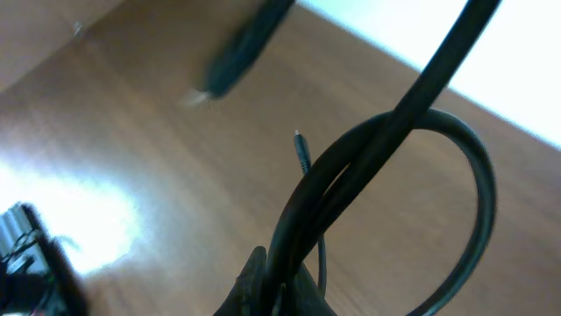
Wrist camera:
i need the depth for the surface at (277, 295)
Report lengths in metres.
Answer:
That's 0.074 metres.
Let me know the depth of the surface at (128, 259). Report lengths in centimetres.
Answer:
I'd say 50.2 centimetres.
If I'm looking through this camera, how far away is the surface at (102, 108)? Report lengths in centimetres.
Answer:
Looks like 65.8 centimetres.
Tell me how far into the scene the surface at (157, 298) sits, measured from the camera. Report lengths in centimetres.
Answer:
I'd say 46.6 centimetres.
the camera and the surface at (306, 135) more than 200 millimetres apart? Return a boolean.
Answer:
true
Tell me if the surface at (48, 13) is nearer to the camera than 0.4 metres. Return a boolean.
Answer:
false
